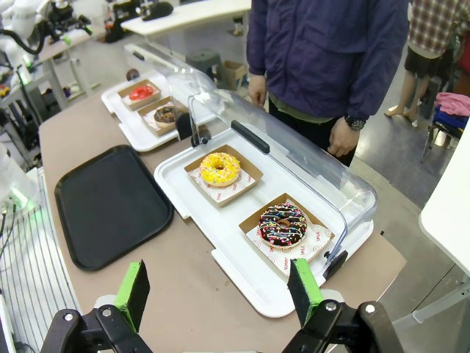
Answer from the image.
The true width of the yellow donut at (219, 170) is 3.6 inches.
